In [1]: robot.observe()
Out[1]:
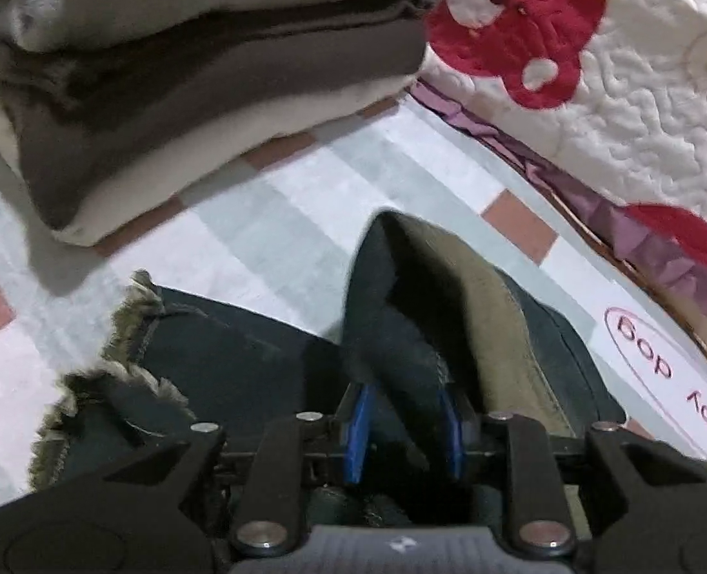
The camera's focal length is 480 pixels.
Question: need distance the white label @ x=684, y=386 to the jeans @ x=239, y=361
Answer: 0.406 m

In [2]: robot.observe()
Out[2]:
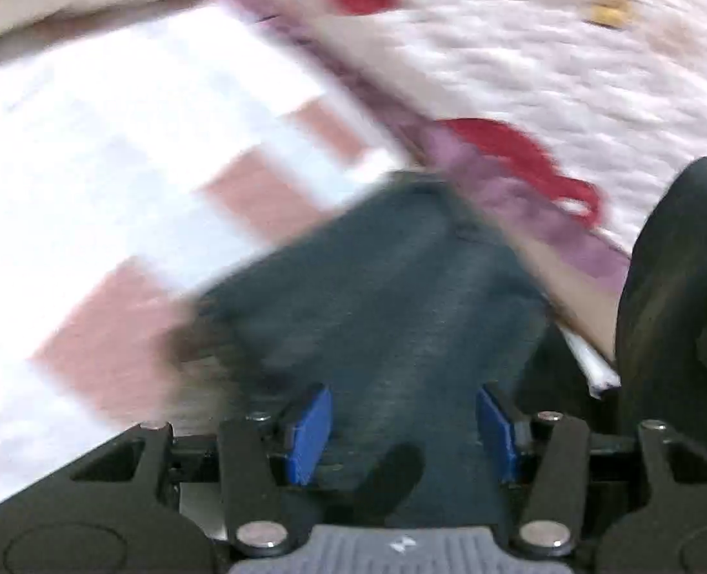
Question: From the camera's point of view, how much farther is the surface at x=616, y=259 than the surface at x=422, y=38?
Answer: 0.072 m

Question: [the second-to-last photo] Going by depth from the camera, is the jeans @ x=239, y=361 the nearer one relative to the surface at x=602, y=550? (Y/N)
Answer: N

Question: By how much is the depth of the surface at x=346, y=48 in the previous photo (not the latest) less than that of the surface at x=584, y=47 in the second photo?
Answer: 0.057 m

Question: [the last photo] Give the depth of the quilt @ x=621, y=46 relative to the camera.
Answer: 0.349 m

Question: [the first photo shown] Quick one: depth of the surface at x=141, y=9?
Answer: 0.174 m

